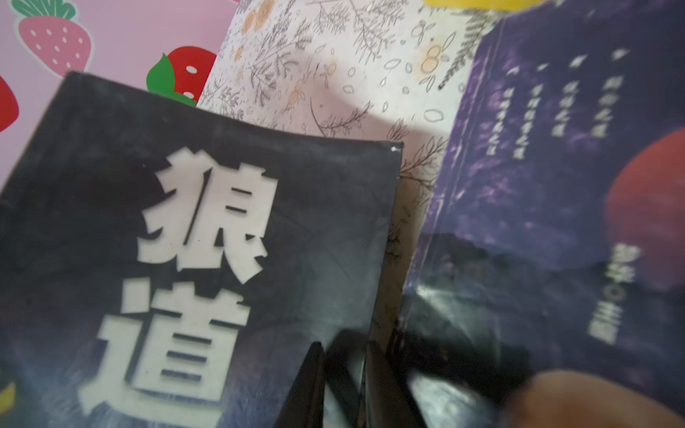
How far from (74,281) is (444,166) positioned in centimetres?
13.9

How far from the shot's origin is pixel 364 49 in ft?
0.53

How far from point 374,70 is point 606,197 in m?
0.12

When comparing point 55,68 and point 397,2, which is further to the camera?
point 55,68

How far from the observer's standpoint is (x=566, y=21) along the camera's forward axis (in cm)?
7.3

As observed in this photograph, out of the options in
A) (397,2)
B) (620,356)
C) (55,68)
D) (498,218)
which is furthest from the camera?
(55,68)

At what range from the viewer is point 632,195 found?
0.06 metres

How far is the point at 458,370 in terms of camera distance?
79mm

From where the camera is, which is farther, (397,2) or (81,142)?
(397,2)

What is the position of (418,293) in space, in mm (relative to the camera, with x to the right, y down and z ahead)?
(27, 26, 92)

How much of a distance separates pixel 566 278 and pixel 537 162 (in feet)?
0.10

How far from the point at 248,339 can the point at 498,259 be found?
3.43 inches

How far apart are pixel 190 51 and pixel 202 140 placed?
0.41m

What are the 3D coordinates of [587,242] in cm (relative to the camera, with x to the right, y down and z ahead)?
(6.0, 0.6, 6.4)

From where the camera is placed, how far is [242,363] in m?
0.09

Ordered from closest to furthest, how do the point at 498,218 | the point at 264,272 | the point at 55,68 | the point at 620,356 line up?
the point at 620,356
the point at 498,218
the point at 264,272
the point at 55,68

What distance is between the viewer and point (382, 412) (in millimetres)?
64

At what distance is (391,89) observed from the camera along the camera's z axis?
5.52 inches

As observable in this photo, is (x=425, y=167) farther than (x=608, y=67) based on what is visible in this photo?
Yes

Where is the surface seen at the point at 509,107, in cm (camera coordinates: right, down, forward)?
(5.3, -3.1, 8.1)

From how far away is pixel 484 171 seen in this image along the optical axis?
8.3 centimetres

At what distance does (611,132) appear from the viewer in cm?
6.3

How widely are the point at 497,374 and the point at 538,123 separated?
68mm
